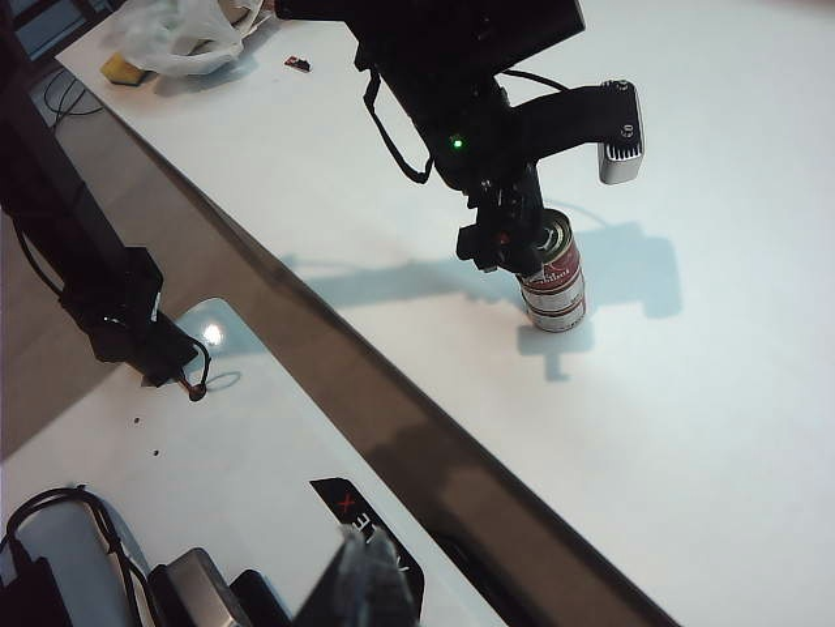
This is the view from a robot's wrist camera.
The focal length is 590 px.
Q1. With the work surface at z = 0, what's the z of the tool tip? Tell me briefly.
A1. The tool tip's height over the work surface is 38.3 cm.

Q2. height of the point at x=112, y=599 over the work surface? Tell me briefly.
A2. Relative to the work surface, the height of the point at x=112, y=599 is 2.6 cm.

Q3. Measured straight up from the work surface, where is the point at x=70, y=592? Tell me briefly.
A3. The point at x=70, y=592 is 2.4 cm above the work surface.

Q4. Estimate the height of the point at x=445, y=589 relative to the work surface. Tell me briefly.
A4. Measured up from the work surface, the point at x=445, y=589 is at 0.0 cm.

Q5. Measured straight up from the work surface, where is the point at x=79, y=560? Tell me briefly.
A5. Relative to the work surface, the height of the point at x=79, y=560 is 2.3 cm.

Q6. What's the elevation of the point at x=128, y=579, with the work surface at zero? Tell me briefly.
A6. Measured up from the work surface, the point at x=128, y=579 is at 3.6 cm.

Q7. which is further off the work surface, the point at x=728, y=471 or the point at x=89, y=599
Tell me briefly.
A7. The one that's higher is the point at x=89, y=599.

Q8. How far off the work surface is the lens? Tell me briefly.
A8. The lens's height over the work surface is 47.7 cm.

